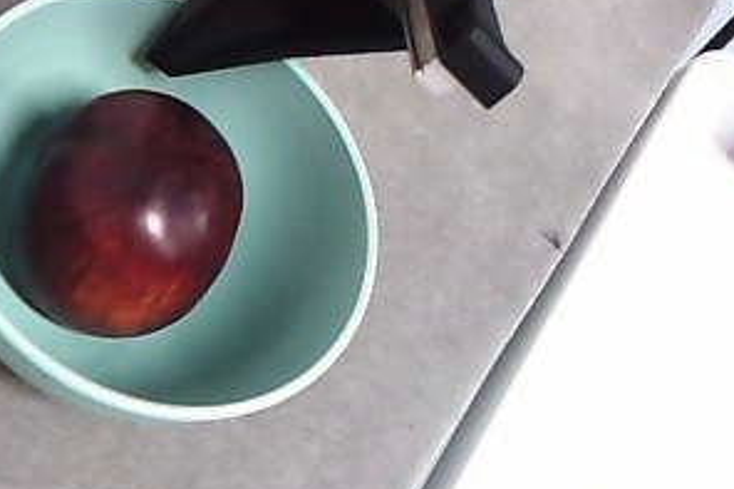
**What's the depth of the bowl in this frame?
1) 0.07 m
2) 0.19 m
3) 0.12 m
4) 0.31 m**
4) 0.31 m

**If you measured straight from the glossy dark maroon plum at pixel x=137, y=199 to the bowl at pixel x=278, y=311 with a ruler, what would you get?
1) 0.11 m
2) 0.06 m
3) 0.20 m
4) 0.38 m**
2) 0.06 m

**How wide should I open the fingers to get around the glossy dark maroon plum?
1) 0.03 m
2) 0.05 m
3) 0.10 m**
2) 0.05 m

